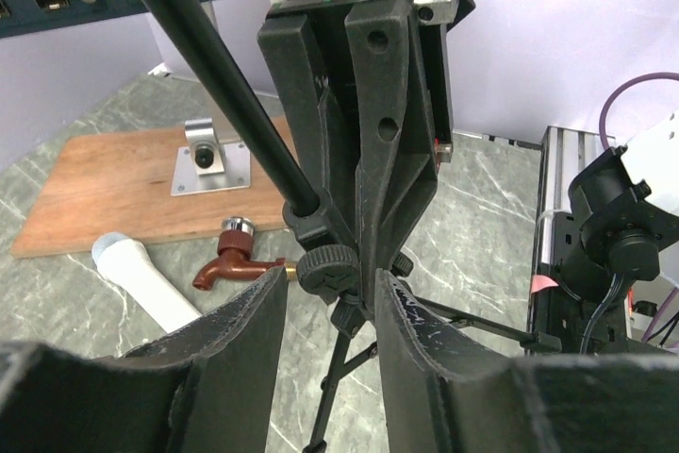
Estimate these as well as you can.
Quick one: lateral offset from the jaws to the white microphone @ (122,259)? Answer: Left by 22.2 centimetres
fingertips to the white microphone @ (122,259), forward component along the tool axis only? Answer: Approximately 15.1 centimetres
